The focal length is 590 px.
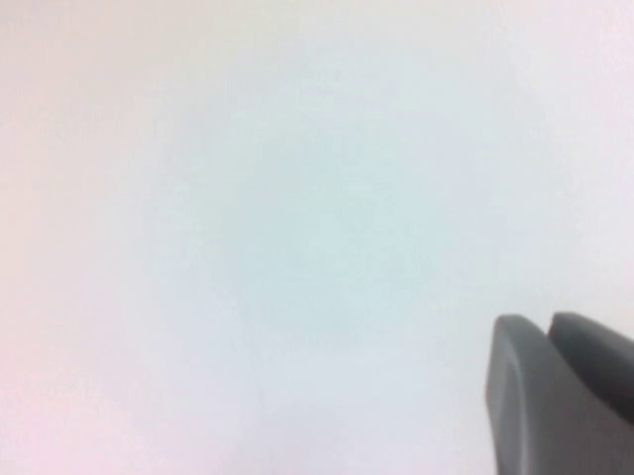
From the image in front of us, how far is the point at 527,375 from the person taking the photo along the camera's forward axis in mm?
92

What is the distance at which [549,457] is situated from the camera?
0.069 m

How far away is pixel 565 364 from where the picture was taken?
93mm

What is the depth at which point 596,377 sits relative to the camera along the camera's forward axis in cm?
9.5

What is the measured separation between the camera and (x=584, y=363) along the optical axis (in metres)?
0.098

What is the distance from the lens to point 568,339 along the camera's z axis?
106 mm
